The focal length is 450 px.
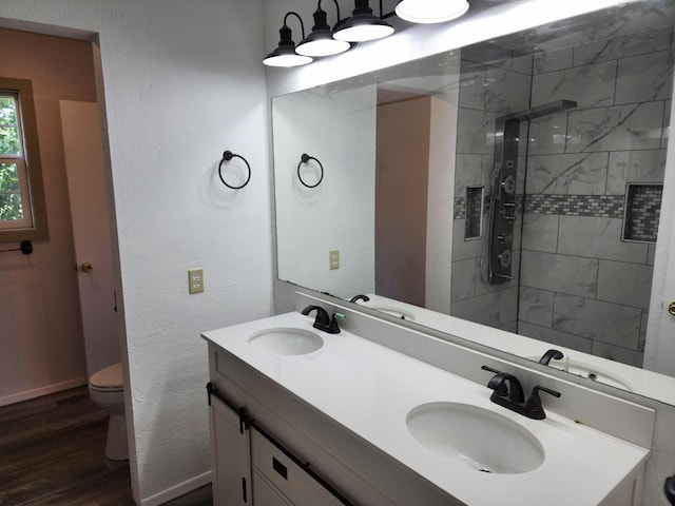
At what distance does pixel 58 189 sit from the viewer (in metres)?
3.09

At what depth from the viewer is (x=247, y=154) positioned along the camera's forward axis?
225 centimetres

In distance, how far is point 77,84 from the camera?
309 centimetres

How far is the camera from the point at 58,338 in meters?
3.22

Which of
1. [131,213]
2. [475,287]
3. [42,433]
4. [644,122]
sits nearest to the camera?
[644,122]

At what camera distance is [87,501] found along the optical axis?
217cm

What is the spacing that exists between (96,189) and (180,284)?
151cm

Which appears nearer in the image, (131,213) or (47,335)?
(131,213)

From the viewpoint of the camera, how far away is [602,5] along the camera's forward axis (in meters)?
1.12

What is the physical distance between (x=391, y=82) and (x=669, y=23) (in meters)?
0.93

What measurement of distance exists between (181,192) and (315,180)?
2.11ft

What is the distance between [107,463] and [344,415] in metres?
1.92

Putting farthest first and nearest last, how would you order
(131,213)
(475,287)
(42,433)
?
(42,433), (131,213), (475,287)

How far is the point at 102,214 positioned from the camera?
3.16m

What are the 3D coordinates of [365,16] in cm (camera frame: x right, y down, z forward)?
(9, -78, 147)

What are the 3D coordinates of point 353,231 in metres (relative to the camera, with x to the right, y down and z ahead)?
(0.08, -0.10, 2.11)

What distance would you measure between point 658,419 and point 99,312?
3.30 metres

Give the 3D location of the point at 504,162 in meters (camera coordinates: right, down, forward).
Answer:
(0.53, -0.29, 1.43)

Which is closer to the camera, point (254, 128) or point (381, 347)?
point (381, 347)

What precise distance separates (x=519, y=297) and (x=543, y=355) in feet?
0.66

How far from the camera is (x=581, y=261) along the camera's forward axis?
127 cm

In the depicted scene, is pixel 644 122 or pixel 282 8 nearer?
pixel 644 122

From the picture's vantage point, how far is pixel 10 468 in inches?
94.2
